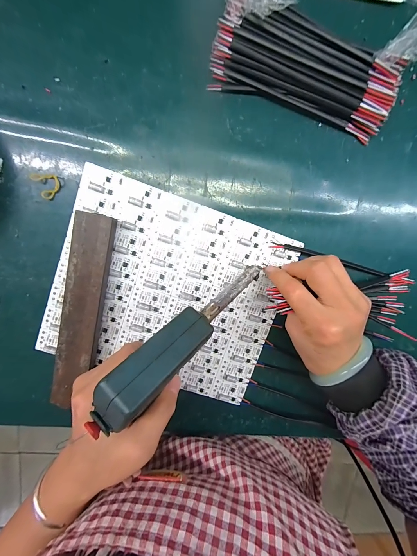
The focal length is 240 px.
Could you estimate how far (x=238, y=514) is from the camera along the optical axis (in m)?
0.183

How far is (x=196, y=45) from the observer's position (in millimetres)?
221

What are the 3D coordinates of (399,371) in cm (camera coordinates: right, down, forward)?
(18.1, 8.8, 22.5)

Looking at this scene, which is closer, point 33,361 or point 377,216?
point 377,216

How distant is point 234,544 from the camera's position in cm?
16.6

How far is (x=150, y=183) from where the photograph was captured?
0.792 ft

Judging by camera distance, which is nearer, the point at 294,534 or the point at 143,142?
the point at 294,534

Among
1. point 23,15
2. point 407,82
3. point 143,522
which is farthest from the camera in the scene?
point 407,82

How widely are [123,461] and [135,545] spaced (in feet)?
0.175

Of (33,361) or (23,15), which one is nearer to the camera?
(23,15)

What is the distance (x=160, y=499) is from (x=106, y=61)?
15.15 inches

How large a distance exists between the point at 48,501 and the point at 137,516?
3.74 inches

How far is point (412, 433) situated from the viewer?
9.06 inches

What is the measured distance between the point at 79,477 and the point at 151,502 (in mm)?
60

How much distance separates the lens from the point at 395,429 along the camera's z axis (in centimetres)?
21.6

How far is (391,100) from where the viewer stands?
0.746ft

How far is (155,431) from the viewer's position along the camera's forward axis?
181mm

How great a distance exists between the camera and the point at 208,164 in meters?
0.243

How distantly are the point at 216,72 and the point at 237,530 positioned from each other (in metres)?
0.381

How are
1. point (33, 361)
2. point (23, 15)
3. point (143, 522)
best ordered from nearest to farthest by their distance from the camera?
point (143, 522) → point (23, 15) → point (33, 361)

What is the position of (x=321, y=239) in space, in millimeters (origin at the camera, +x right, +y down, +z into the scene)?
(125, -43, 262)

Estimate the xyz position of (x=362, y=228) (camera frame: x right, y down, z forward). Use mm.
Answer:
(171, -56, 264)

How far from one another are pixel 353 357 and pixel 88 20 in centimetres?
38.9
